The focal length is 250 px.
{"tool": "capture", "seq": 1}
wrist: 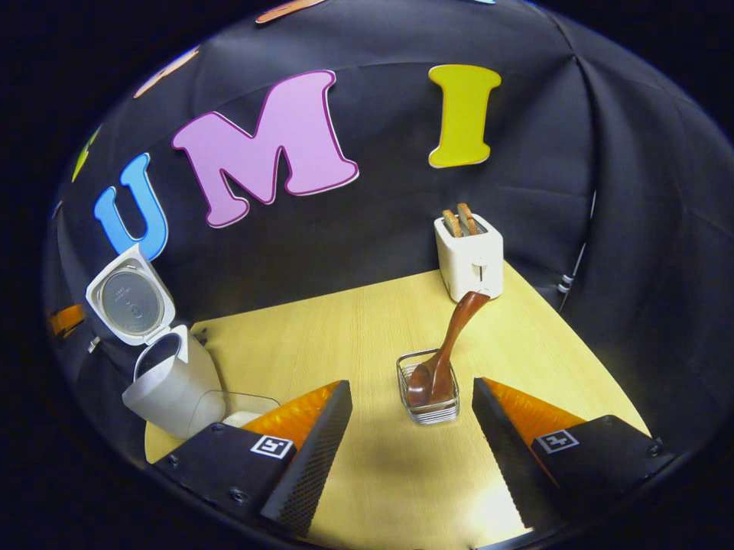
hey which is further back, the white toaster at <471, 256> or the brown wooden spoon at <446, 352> white toaster
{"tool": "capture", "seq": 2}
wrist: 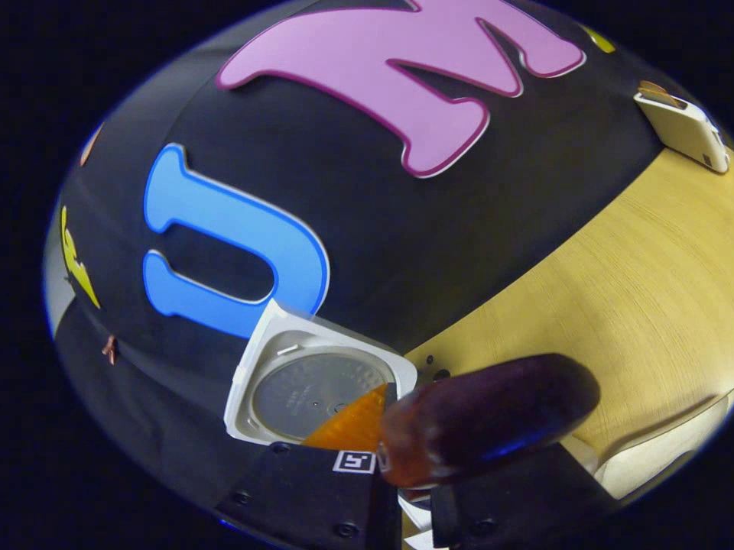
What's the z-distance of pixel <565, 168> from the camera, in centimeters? 23.4
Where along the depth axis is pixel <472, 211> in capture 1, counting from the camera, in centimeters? 58.6
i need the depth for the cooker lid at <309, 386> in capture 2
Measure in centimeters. 24.8
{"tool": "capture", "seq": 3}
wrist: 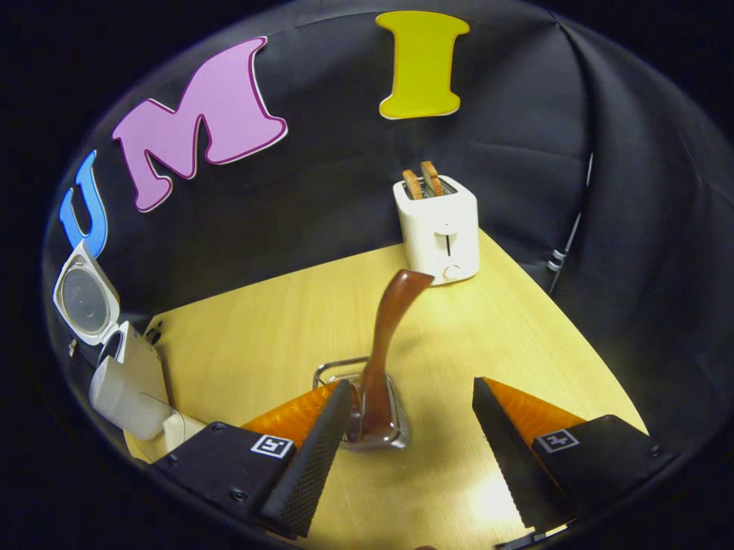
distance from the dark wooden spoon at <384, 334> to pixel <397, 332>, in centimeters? 19.0
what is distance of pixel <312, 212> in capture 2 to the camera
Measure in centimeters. 25.4
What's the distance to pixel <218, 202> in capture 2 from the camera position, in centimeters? 22.4
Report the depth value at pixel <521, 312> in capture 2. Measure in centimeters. 40.4
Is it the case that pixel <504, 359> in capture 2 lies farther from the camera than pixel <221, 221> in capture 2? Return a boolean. true
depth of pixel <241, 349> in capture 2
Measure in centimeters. 40.2
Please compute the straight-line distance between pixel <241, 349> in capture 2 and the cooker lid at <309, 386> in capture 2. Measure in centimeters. 23.0
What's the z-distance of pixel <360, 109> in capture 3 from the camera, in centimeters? 32.8
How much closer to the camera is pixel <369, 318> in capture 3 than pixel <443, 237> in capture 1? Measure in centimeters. 10.0
